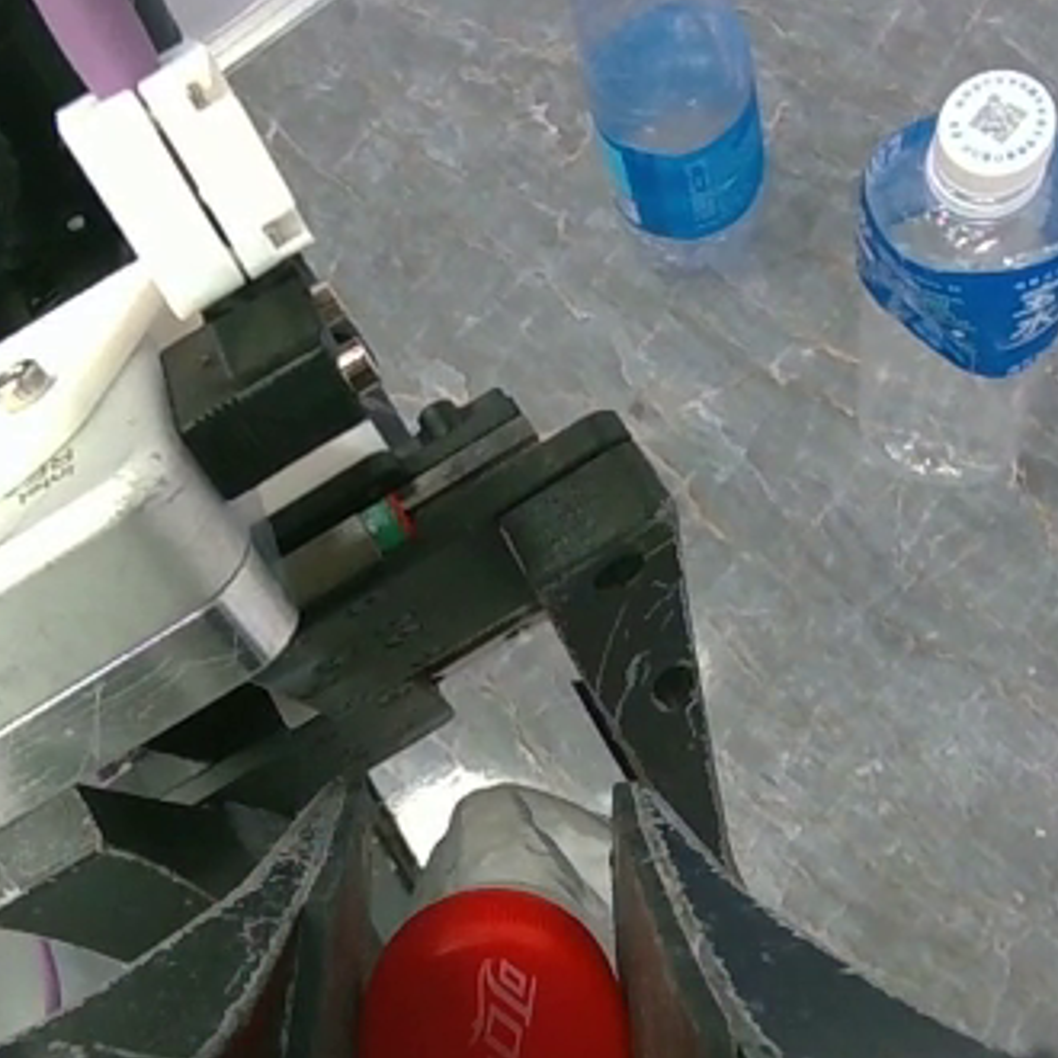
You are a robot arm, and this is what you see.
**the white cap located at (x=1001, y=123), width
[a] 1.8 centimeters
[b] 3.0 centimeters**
b

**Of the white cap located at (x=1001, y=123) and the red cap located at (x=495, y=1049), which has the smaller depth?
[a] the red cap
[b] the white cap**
a

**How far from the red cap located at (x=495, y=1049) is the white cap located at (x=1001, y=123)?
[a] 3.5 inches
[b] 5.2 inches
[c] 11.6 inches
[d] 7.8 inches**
c

